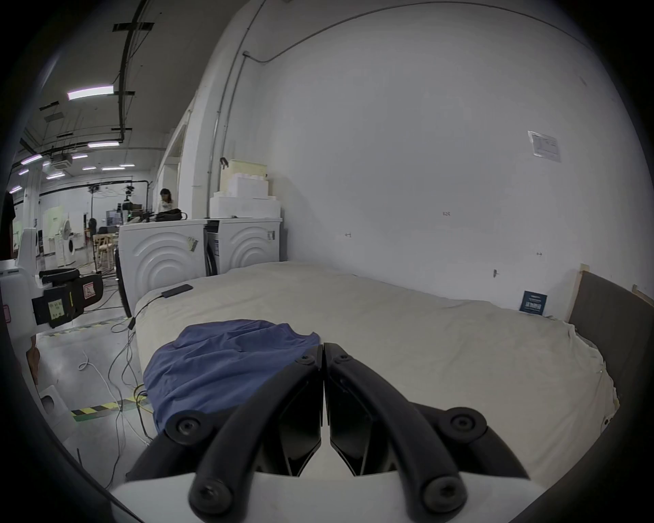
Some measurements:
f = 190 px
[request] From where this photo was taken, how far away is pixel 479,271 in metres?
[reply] around 0.868 m
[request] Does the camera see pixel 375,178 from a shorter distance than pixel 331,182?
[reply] yes
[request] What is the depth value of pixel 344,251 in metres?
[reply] around 1.398 m
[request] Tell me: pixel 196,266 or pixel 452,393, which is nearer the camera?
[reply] pixel 452,393
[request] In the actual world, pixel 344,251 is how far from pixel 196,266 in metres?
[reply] around 1.025 m
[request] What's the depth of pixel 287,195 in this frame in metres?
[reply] around 1.678 m
